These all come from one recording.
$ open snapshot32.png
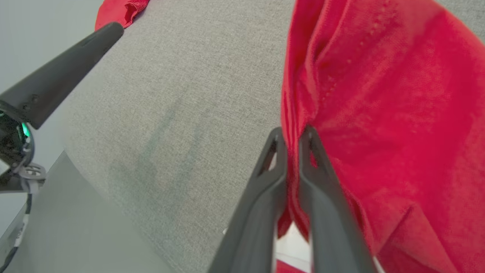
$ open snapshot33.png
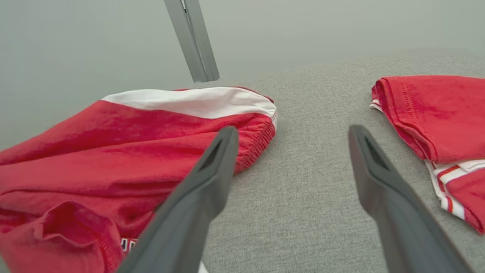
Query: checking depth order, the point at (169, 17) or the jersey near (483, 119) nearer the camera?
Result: The jersey near (483, 119).
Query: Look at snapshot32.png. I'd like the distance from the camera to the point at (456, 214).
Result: 0.125 m.
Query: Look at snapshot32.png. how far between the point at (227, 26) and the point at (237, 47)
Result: 0.040 m.
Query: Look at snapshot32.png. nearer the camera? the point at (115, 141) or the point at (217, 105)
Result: The point at (217, 105).
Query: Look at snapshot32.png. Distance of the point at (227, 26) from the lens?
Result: 0.305 m.
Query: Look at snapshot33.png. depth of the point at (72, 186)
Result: 0.213 m.
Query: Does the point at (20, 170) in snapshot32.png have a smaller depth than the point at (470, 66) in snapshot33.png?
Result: Yes.
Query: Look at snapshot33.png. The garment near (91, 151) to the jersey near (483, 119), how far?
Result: 0.347 m.
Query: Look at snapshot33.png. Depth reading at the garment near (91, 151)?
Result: 0.246 m.
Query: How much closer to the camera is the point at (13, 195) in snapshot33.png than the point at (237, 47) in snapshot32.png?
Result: 0.065 m.
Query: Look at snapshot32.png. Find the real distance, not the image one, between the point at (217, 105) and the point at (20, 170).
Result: 0.147 m.
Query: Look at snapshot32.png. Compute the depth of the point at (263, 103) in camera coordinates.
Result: 0.239 m.
